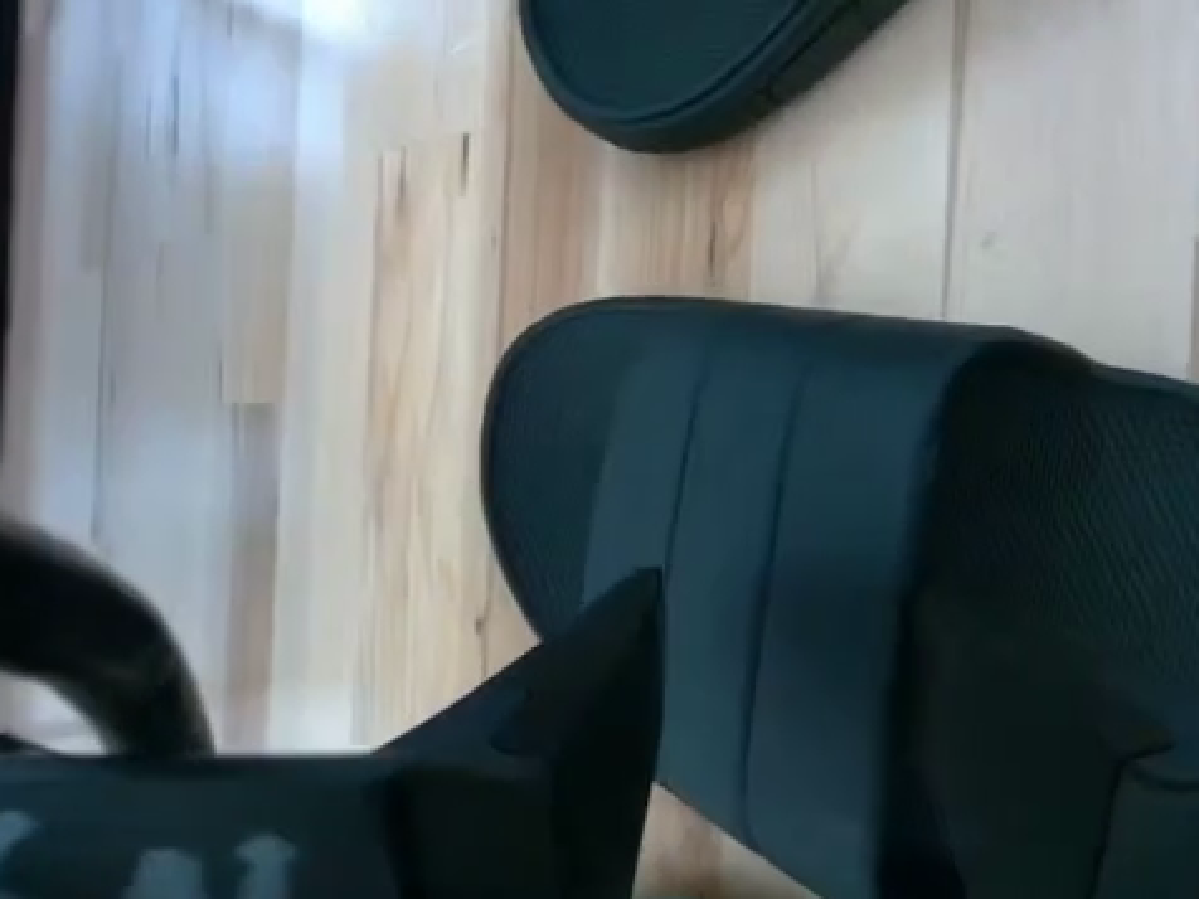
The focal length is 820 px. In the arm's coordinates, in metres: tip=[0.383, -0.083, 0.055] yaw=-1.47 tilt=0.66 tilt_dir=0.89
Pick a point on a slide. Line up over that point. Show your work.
Slide: at (779, 479)
Going straight down, the gripper lands at: (798, 601)
Offset right in the picture ≈ -0.003 m
Offset up in the picture ≈ 0.017 m
Picture right, in the arm's axes = (cos(yaw), sin(yaw)) = (cos(-1.47), sin(-1.47)) = (0.101, -0.995)
Picture up, in the arm's axes = (-sin(yaw), cos(yaw)) = (0.995, 0.101)
Move = offset right × picture right + offset up × picture up = -0.003 × (0.101, -0.995) + 0.017 × (0.995, 0.101) = (0.017, 0.005) m
Target = tip + move = (0.383, -0.083) + (0.017, 0.005) = (0.400, -0.078) m
Distance to move = √(0.017² + 0.005²) = 0.018 m
Lined up before moving (within 0.02 m)? 0.018 < 0.02, so yes
